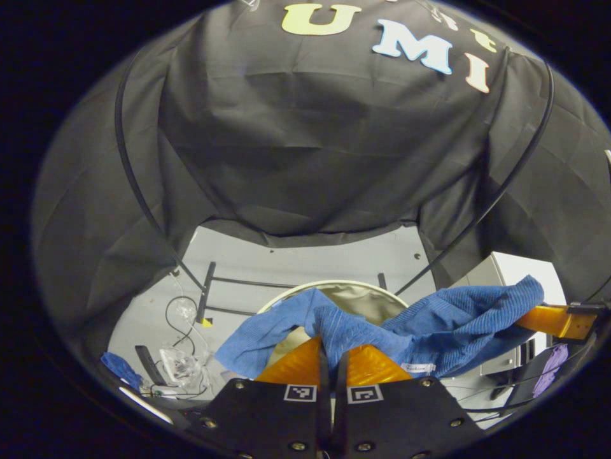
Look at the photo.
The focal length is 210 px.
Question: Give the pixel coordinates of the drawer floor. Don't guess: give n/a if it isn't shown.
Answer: n/a

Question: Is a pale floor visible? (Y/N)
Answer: Y.

